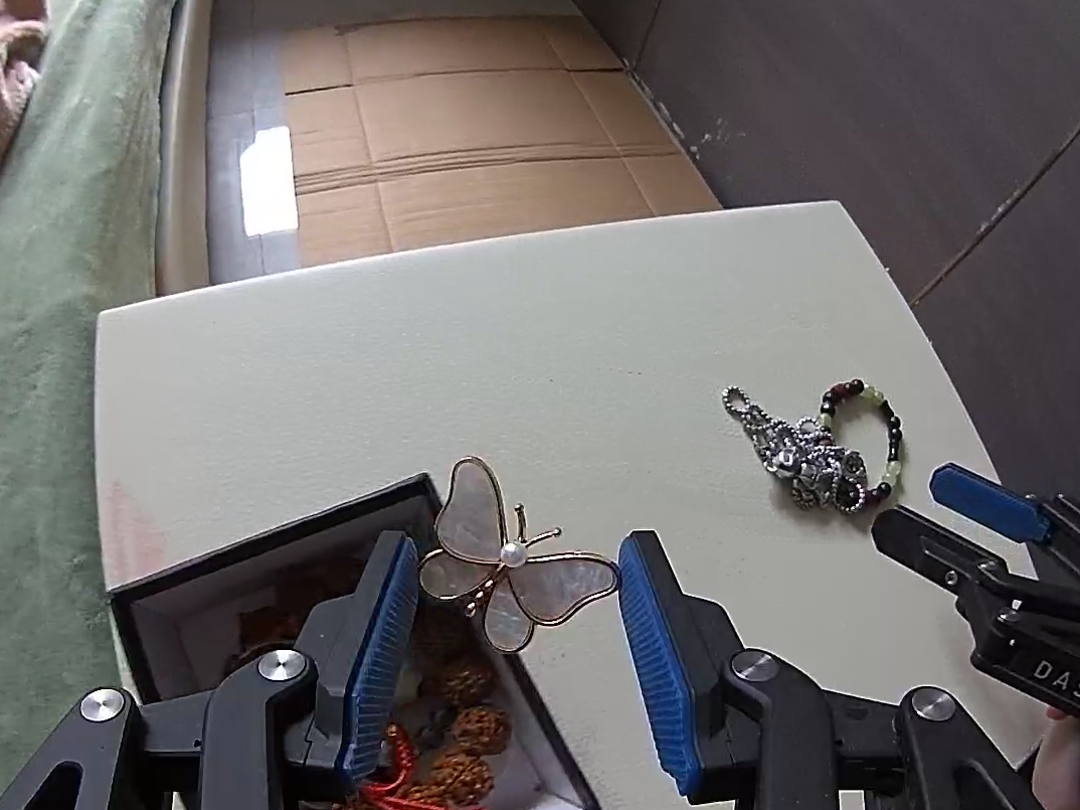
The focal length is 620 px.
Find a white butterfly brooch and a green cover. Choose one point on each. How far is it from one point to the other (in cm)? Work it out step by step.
White butterfly brooch: at (478, 567), depth ≈ 13.1 cm
Green cover: at (42, 234), depth ≈ 25.3 cm
Gap in the image plane ≈ 27.3 cm
Depth gap = 25.3 - 13.1 = 12.2 cm
Distance = √(gap in the image plane² + depth gap²) = √(27.3² + 12.2²) = 29.9 cm
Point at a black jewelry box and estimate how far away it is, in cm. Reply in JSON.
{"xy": [176, 617], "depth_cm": 17.4}
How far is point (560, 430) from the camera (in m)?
0.252
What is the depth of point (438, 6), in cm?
116.4
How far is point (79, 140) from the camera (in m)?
0.293
